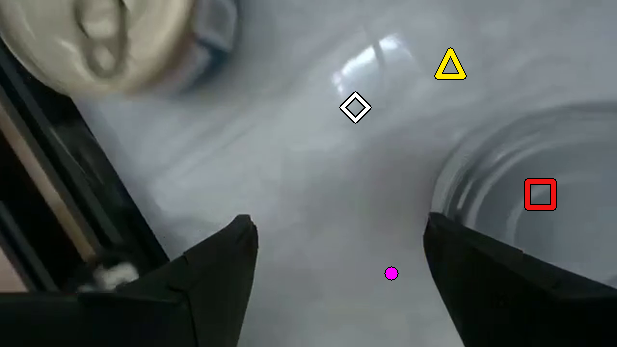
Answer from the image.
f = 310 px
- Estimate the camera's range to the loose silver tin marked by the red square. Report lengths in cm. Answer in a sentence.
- In camera coordinates, the loose silver tin marked by the red square has a depth of 13.0 centimetres.
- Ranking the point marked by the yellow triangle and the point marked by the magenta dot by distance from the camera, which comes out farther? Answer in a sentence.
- In this photo, of the point marked by the yellow triangle and the point marked by the magenta dot, the more distant one is the point marked by the magenta dot.
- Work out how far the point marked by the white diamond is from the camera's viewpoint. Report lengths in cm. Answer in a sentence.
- The point marked by the white diamond is at a depth of 14.0 centimetres.
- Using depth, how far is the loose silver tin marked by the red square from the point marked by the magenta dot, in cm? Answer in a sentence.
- A string stretched from the loose silver tin marked by the red square to the point marked by the magenta dot would measure 7.2 centimetres.
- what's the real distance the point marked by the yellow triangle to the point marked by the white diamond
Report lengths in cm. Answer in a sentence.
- The segment joining the point marked by the yellow triangle and the point marked by the white diamond has a length of 4.3 centimetres.
